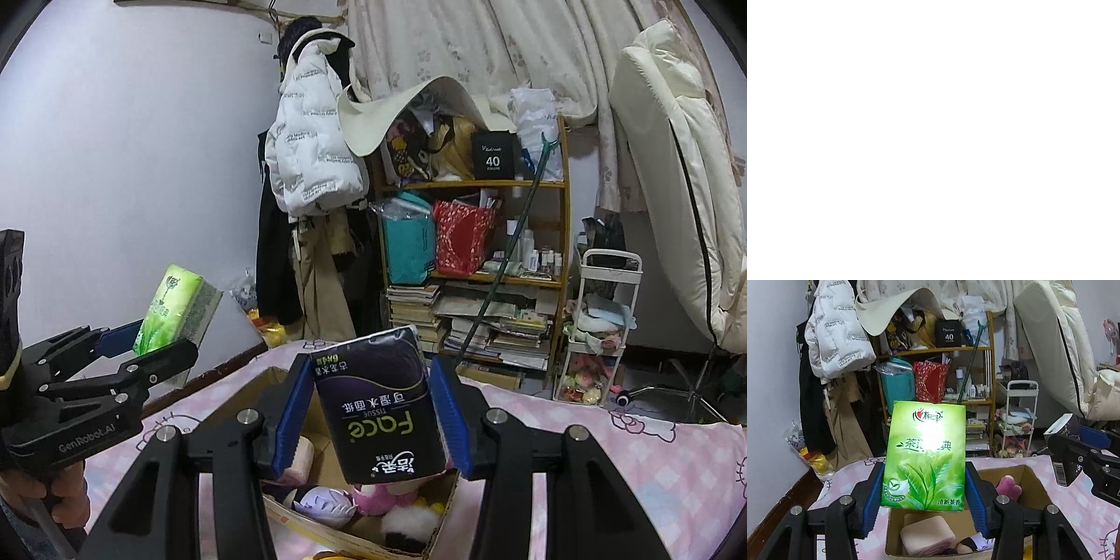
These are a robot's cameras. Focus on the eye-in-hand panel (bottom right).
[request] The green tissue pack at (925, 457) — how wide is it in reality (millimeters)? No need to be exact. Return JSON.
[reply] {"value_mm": 50}
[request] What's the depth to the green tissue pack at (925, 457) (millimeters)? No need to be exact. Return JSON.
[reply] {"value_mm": 106}
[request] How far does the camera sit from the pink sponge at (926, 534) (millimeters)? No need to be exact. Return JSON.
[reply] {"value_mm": 231}
